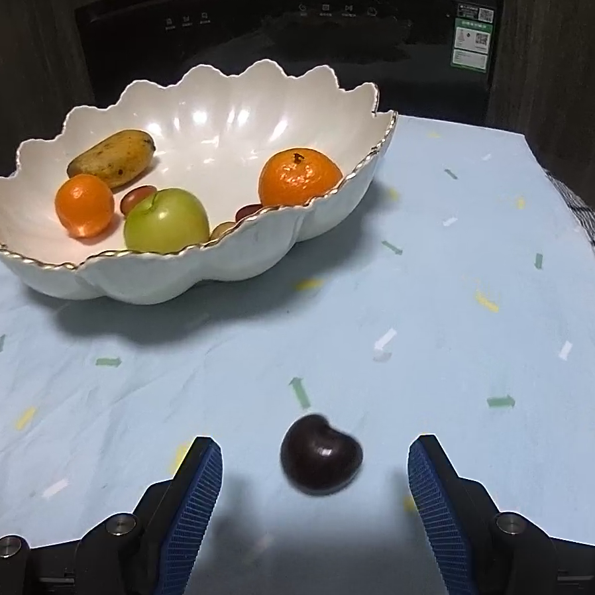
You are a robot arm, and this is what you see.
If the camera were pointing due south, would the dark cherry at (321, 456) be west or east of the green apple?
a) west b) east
a) west
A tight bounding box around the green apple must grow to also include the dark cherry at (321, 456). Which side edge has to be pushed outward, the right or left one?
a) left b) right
b) right
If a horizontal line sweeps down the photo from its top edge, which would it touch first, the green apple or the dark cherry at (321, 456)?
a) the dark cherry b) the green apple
b) the green apple
